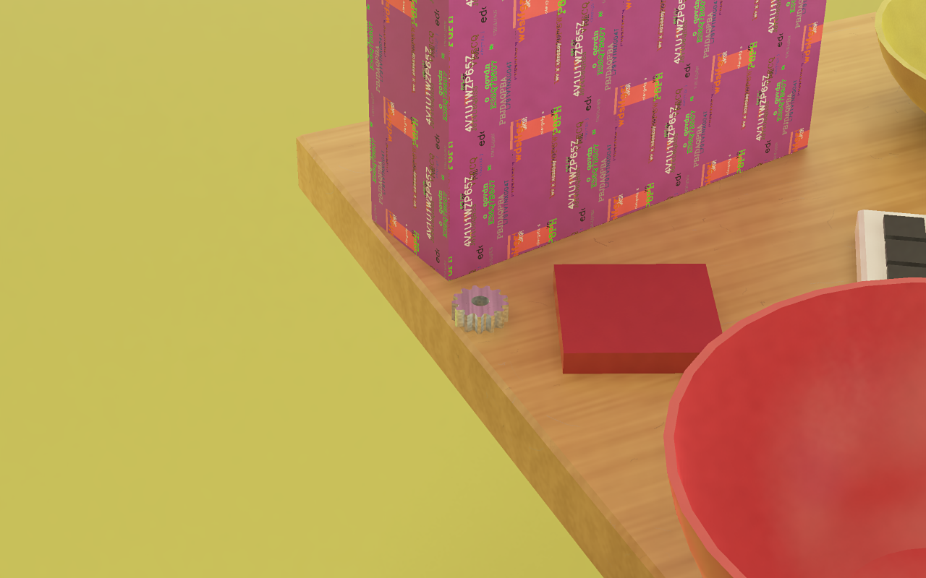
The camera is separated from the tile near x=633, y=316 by 667 millimeters.
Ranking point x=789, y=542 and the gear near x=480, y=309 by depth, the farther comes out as the gear near x=480, y=309.
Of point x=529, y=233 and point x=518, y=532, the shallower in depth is point x=529, y=233.
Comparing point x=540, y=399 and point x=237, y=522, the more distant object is point x=237, y=522.
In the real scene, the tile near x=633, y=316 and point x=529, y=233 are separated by 70 millimeters, point to point.
